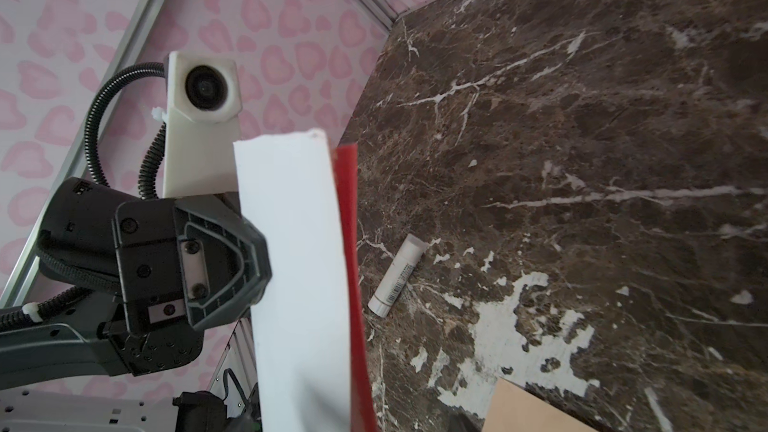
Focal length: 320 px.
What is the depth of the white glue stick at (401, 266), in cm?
35.7
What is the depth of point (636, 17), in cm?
28.5
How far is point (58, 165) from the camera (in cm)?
54.9
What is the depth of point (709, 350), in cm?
18.2
